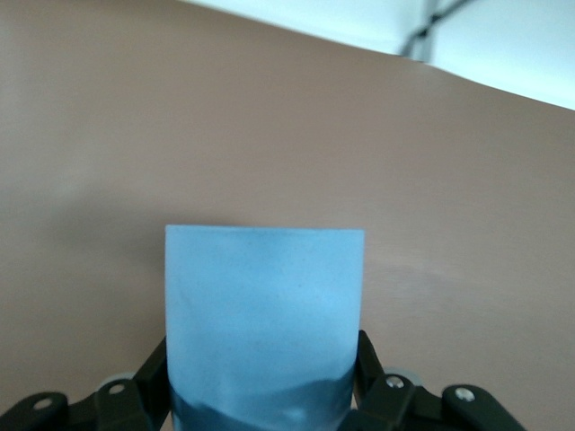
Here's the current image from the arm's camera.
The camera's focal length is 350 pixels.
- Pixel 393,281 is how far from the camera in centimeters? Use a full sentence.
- The range from the camera to pixel 393,281 is 27.1 cm.
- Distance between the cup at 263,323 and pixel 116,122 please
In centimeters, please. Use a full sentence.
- The estimated distance from pixel 116,122 to the cup at 263,323 is 24.5 cm.
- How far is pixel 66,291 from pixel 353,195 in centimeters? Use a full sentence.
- A string stretched from pixel 66,291 to pixel 353,195 would measure 23.4 cm.
